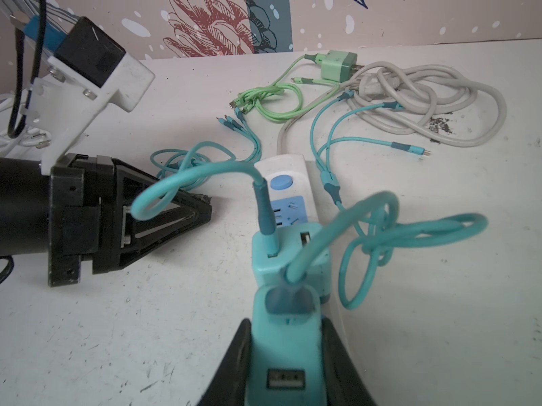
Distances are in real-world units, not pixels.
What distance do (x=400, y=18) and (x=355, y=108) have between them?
25.0cm

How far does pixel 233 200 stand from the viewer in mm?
244

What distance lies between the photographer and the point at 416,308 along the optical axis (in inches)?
6.09

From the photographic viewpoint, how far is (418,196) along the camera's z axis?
0.671 ft

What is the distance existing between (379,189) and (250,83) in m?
0.29

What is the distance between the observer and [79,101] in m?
0.16

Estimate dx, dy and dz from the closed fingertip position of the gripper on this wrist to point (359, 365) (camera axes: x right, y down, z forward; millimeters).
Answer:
(52, 48, 48)

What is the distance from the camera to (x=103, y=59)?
0.499ft

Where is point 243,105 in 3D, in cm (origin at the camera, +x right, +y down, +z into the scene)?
(-4.0, -13.6, 34.3)

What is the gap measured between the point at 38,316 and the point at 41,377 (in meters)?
0.05

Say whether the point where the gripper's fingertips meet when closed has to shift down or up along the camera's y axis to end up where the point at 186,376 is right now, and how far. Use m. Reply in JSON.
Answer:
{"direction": "down", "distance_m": 0.061}

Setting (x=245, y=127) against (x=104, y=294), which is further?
(x=245, y=127)

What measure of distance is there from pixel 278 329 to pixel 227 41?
1.890ft

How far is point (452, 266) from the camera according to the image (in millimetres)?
165

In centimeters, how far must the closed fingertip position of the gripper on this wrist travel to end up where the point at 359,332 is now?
8.8

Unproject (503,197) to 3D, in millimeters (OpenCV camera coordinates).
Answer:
(206, -5, 188)

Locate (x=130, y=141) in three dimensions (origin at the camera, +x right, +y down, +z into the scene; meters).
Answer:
(-0.204, -0.085, 0.347)

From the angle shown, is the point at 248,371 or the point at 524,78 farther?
the point at 524,78

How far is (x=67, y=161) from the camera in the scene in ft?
0.51

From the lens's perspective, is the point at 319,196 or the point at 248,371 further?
the point at 319,196

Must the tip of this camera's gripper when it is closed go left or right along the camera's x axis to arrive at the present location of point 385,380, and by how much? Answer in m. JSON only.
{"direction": "right", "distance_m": 0.065}

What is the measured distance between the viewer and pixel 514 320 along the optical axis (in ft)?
0.46

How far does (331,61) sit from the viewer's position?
0.34 m

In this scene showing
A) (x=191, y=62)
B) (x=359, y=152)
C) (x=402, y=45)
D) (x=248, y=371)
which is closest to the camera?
(x=248, y=371)

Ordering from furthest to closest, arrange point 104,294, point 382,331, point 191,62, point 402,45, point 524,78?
1. point 191,62
2. point 402,45
3. point 524,78
4. point 104,294
5. point 382,331

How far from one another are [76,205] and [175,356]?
0.373 ft

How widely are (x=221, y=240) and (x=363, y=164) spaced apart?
0.538ft
